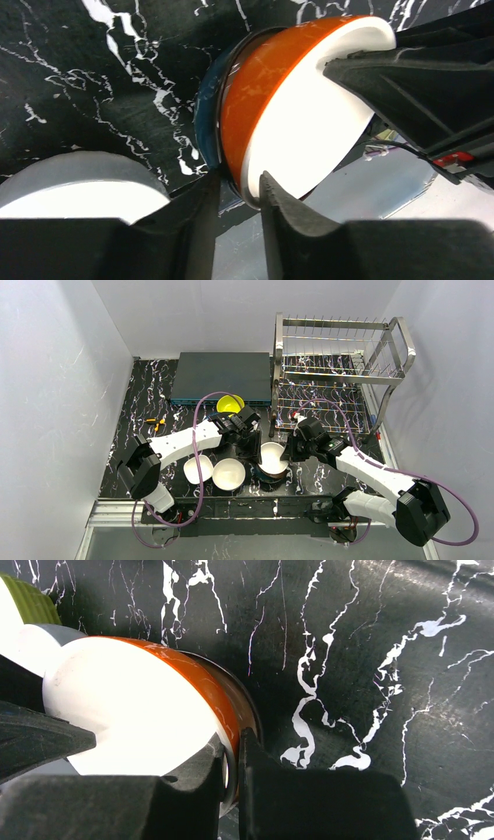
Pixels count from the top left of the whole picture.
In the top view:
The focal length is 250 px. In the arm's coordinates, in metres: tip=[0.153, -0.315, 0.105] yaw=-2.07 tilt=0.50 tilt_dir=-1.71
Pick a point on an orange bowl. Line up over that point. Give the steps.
Orange bowl: at (262, 100)
Where the gripper would land: (190, 101)
Error right in the picture ≈ 0.007 m
Error up in the picture ≈ 0.053 m
Picture right, in the arm's axes = (cos(yaw), sin(yaw)) = (cos(-2.07), sin(-2.07)) = (-0.479, -0.878)
Picture up, in the arm's axes = (-sin(yaw), cos(yaw)) = (0.878, -0.479)
Move = error right × picture right + error up × picture up = 0.007 × (-0.479, -0.878) + 0.053 × (0.878, -0.479) = (0.043, -0.032) m
Target = tip + move = (0.153, -0.315) + (0.043, -0.032) = (0.196, -0.347) m
Distance to move = √(0.043² + (-0.032)²) = 0.054 m
Already lined up (within 0.02 m)? 0.054 ≥ 0.02, so no
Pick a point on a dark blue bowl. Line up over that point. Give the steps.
Dark blue bowl: at (206, 116)
Where the gripper would land: (190, 101)
Error right in the picture ≈ -0.008 m, after correcting for the viewing angle (in raw pixels, the point is right of the landing spot)
Error up in the picture ≈ 0.027 m, after correcting for the viewing angle (in raw pixels, the point is below the landing spot)
Picture right, in the arm's axes = (cos(yaw), sin(yaw)) = (cos(-2.07), sin(-2.07)) = (-0.479, -0.878)
Picture up, in the arm's axes = (-sin(yaw), cos(yaw)) = (0.878, -0.479)
Move = error right × picture right + error up × picture up = -0.008 × (-0.479, -0.878) + 0.027 × (0.878, -0.479) = (0.028, -0.006) m
Target = tip + move = (0.153, -0.315) + (0.028, -0.006) = (0.181, -0.321) m
Distance to move = √(0.028² + (-0.006)²) = 0.029 m
Already lined up (within 0.02 m)? 0.029 ≥ 0.02, so no
